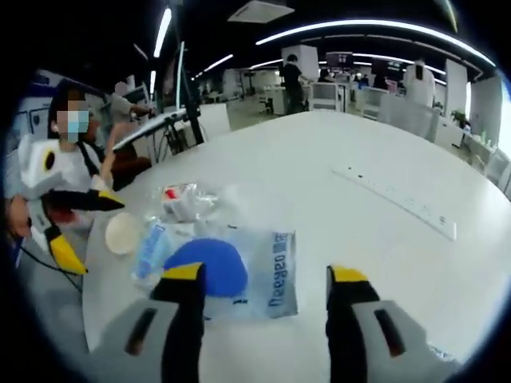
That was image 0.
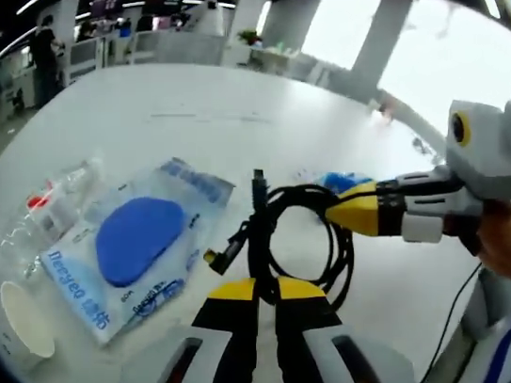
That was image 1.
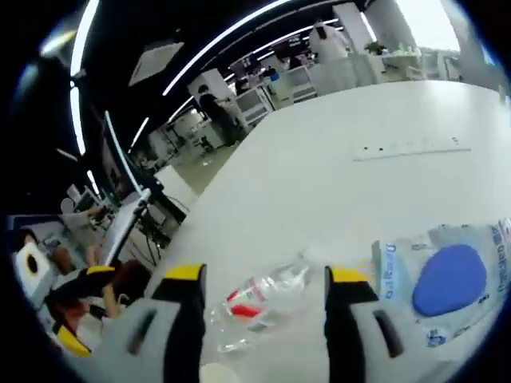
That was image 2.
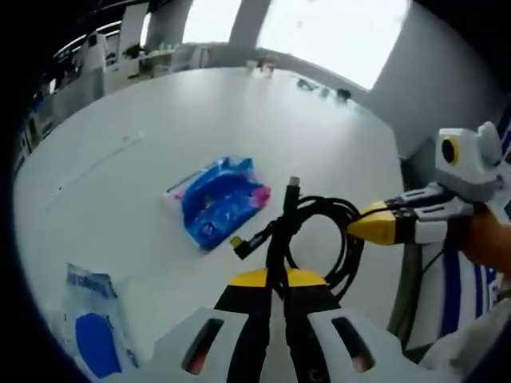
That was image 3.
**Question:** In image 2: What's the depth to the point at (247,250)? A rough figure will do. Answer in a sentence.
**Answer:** The camera sees the point at (247,250) at a depth of 26 centimetres.

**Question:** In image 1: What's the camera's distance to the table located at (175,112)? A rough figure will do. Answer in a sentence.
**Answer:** The depth of the table located at (175,112) is 38 centimetres.

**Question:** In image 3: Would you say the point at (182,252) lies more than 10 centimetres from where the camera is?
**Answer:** yes

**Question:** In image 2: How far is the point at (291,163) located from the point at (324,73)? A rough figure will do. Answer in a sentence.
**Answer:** Between the point at (291,163) and the point at (324,73), the distance is 92 centimetres.

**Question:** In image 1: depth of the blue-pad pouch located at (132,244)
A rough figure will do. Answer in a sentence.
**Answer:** The distance from the camera to the blue-pad pouch located at (132,244) is 16 centimetres.

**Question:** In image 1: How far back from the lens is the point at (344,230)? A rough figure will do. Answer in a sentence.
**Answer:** The range from the camera to the point at (344,230) is 16 centimetres.

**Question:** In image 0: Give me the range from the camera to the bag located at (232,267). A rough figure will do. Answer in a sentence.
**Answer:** The distance between the lens and the bag located at (232,267) is 17 centimetres.

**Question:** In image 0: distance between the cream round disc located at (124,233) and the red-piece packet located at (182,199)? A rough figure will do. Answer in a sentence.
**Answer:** The direct distance between the cream round disc located at (124,233) and the red-piece packet located at (182,199) works out to 13 centimetres.

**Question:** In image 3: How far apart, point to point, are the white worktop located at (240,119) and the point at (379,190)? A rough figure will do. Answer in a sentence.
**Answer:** The 3D distance between the white worktop located at (240,119) and the point at (379,190) comes to 40 centimetres.

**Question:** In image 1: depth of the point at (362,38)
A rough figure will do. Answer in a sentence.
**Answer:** The image puts the point at (362,38) at a depth of 206 centimetres.

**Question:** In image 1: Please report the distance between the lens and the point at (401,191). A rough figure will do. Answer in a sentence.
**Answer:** Relative to the camera, the point at (401,191) sits at a depth of 14 centimetres.

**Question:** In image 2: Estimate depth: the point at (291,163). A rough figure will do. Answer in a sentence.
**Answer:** The point at (291,163) appears at a camera distance of 38 centimetres.

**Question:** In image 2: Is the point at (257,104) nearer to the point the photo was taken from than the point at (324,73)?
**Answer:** no

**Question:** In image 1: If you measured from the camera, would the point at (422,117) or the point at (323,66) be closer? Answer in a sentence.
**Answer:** Comparing how far the point at (422,117) and the point at (323,66) are from the camera, the nearer is the point at (422,117).

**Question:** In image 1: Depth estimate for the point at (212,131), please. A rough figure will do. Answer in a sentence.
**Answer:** The range from the camera to the point at (212,131) is 36 centimetres.

